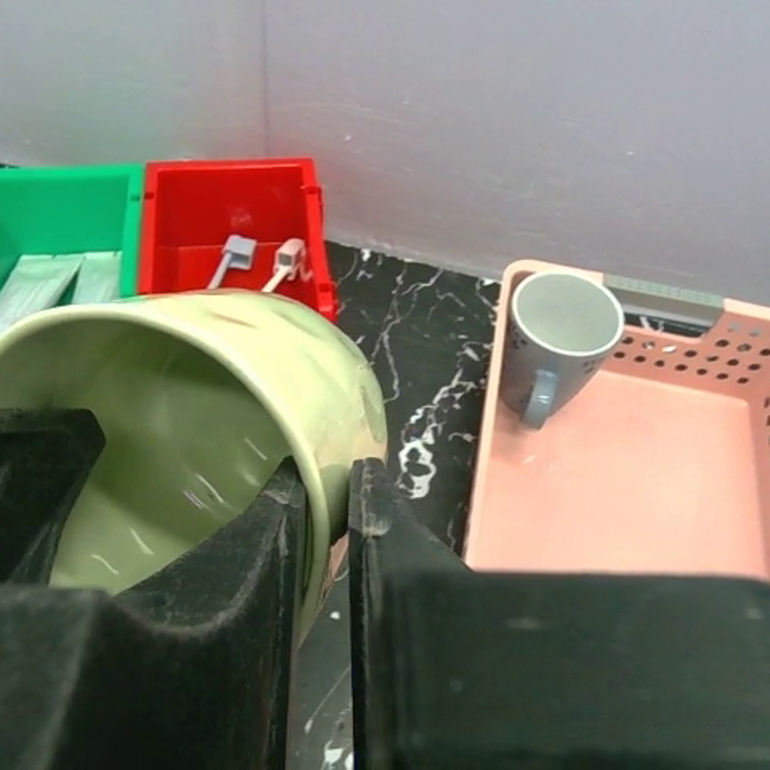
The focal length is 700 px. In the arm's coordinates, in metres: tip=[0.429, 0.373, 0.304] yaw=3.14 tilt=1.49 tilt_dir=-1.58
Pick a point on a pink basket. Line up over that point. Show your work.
Pink basket: at (682, 477)
Where the gripper would land: (328, 474)
Error right in the picture ≈ 0.231 m
Error up in the picture ≈ 0.148 m
Picture right, in the arm's axes = (cos(yaw), sin(yaw)) = (cos(3.14), sin(3.14)) = (-1.000, 0.002)
Picture up, in the arm's axes = (-sin(yaw), cos(yaw)) = (-0.002, -1.000)
Move = error right × picture right + error up × picture up = 0.231 × (-1.000, 0.002) + 0.148 × (-0.002, -1.000) = (-0.231, -0.148) m
Goal = tip + move = (0.429, 0.373) + (-0.231, -0.148) = (0.198, 0.225) m
Length of the move = √((-0.231)² + (-0.148)²) = 0.274 m
Lined up already (within 0.02 m)? 0.274 ≥ 0.02, so no
